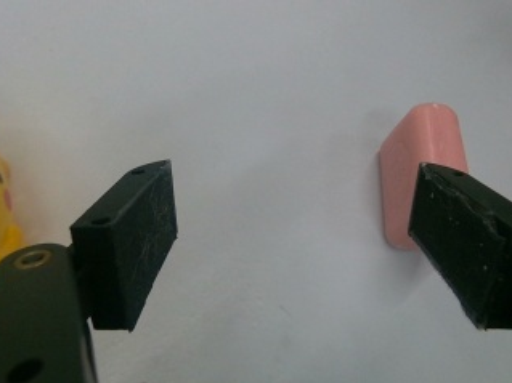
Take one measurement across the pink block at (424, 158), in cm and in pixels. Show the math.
Actual size: about 7.4 cm
Edge pixels: (383, 220), (454, 113)
Size in the image = sqrt((454 - 383)^2 + (220 - 113)^2) = 128 px
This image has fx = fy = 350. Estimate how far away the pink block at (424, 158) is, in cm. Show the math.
Distance = focal length * actual size / size in the image = 350 * 7.4 / 128 = 20.2 cm
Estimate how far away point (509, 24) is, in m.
0.331
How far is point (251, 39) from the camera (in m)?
0.272
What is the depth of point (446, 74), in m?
0.286
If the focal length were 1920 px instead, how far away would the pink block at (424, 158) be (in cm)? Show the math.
Distance = focal length * actual size / size in the image = 1920 * 7.4 / 128 = 111.0 cm
